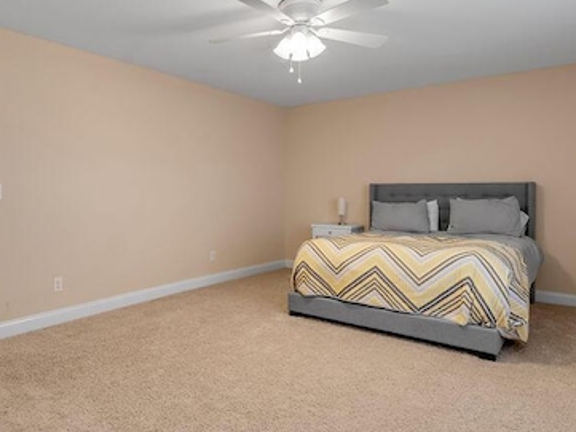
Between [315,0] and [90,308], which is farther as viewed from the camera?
[90,308]

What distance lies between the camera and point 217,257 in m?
5.38

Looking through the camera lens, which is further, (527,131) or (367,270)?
(527,131)

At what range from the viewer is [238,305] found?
4.33 meters

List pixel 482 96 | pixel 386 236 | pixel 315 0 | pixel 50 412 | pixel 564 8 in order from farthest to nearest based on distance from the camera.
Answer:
pixel 482 96 > pixel 386 236 > pixel 564 8 > pixel 315 0 > pixel 50 412

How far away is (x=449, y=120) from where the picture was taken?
543cm

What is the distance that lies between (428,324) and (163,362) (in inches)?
74.1

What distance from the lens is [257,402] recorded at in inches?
91.8

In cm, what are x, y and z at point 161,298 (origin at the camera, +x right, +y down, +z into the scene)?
(-131, 86, 445)

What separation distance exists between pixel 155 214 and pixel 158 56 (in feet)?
5.07

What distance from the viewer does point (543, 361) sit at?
127 inches

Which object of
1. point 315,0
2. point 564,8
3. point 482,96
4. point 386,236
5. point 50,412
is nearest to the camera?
point 50,412

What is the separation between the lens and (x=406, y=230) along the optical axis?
5.16 metres

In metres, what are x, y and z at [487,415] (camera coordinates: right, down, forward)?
(0.95, 0.98, 2.39)

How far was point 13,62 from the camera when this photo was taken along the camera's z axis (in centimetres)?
315

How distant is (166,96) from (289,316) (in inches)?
101

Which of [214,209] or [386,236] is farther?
[214,209]

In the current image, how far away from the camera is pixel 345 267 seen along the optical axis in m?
3.71

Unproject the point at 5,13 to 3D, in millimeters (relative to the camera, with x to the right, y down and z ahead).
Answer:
(-1965, -1416, 2837)

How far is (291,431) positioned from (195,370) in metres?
0.86

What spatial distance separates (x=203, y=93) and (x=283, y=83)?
914 millimetres

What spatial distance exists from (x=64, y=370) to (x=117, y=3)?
7.87ft

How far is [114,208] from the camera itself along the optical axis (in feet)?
13.1
